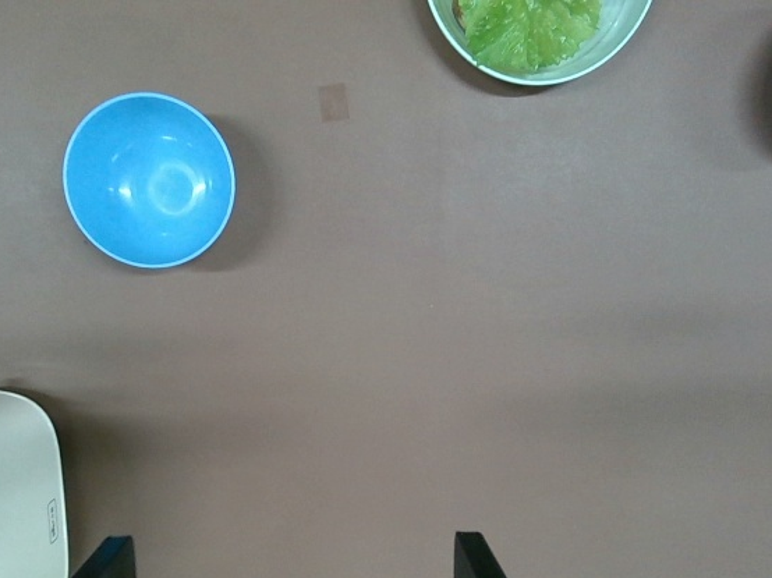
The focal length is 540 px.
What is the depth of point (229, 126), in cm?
47.3
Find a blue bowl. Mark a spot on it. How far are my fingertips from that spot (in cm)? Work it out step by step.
Where the fingertips would meet: pixel (297, 544), depth: about 16.4 cm
Blue bowl: pixel (149, 170), depth: about 46.8 cm
Forward = object depth - fingertip depth = 46.8 - 16.4 = 30.4 cm
Right of the fingertips: about -14.8 cm
Down from the fingertips: about -21.0 cm
Total distance = sqrt(forward^2 + right^2 + down^2) = sqrt(30.4^2 + (-14.8)^2 + (-21.0)^2) = 39.8 cm
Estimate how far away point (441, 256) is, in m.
0.500
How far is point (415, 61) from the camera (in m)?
0.467
